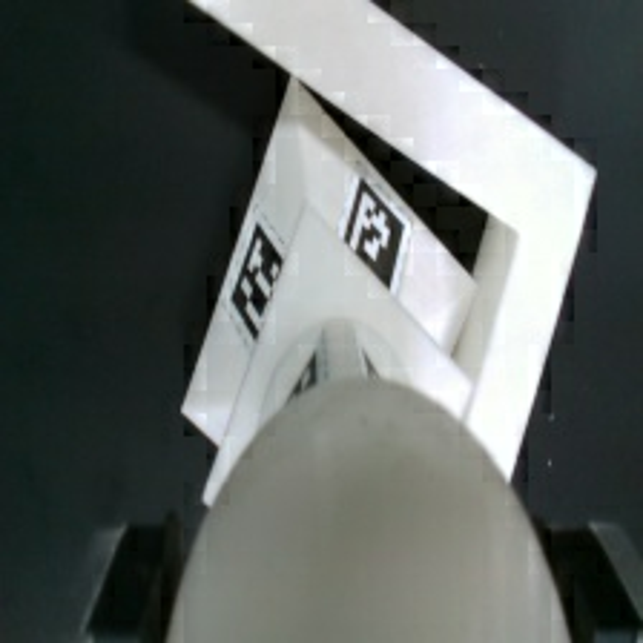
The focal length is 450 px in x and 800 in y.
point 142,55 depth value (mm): 173
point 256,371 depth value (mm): 123
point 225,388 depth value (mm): 178
